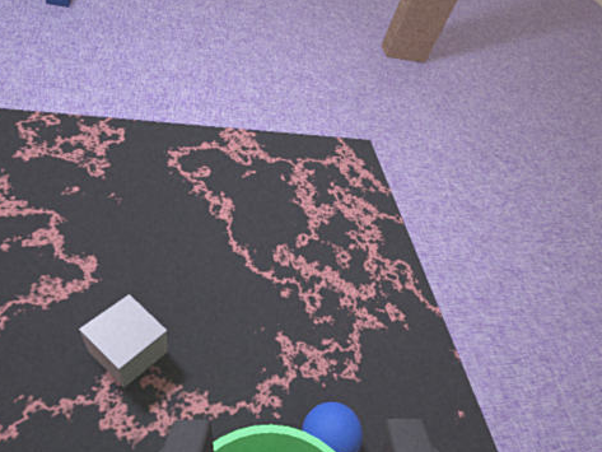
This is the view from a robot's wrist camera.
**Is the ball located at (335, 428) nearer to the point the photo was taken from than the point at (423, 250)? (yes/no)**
yes

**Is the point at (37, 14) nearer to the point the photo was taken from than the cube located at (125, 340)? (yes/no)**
no

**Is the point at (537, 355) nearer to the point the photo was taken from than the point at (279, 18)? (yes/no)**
yes

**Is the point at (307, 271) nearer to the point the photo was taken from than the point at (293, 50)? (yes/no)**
yes

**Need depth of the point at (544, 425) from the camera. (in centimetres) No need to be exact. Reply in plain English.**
Around 129 cm.

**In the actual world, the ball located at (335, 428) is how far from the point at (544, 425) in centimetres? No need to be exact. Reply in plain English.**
Looks like 142 cm.

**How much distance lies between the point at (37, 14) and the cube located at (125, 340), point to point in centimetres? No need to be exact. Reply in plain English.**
Around 226 cm, point to point.

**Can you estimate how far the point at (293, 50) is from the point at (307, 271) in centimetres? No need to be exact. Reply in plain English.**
Straight line: 224 cm.

